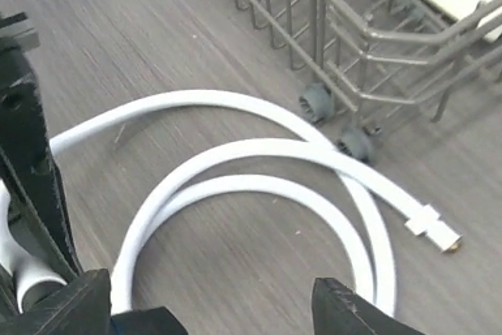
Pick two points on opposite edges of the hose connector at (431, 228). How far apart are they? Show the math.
Actual span ≈ 3.7 cm
Endpoints: (417, 214), (454, 251)
Span in the image = √((454 − 417)² + (251 − 214)²) = 52 px
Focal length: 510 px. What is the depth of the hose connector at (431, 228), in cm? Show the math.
Distance from the camera = focal length × actual span ÷ span in the image = 510 × 3.7 ÷ 52 = 36.3 cm
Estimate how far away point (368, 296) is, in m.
0.369
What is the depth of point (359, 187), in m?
0.401
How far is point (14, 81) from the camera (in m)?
0.166
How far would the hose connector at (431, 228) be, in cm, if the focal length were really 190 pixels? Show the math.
Distance from the camera = focal length × actual span ÷ span in the image = 190 × 3.7 ÷ 52 = 13.5 cm
